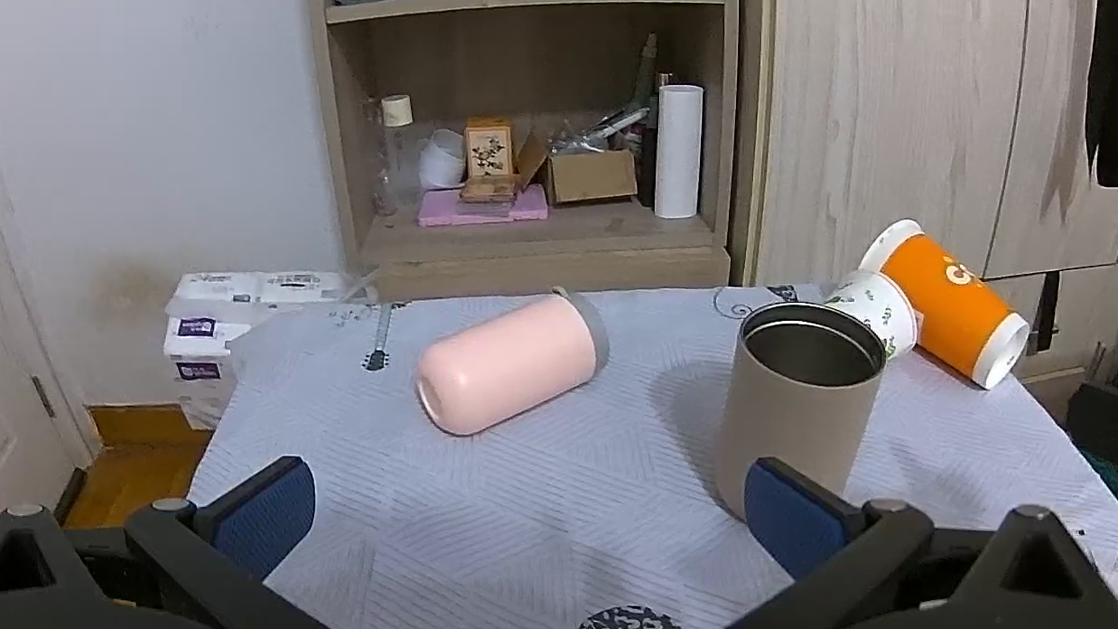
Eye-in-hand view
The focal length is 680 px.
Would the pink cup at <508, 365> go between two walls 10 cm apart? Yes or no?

yes

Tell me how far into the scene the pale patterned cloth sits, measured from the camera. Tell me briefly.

Roughly 36.3 cm.

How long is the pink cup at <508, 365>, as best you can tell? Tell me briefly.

Best guess, 12.6 cm.

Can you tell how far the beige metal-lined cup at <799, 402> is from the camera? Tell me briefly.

Approximately 29.0 cm.

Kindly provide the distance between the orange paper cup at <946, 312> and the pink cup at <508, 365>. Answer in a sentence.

It comes to 33.0 cm.

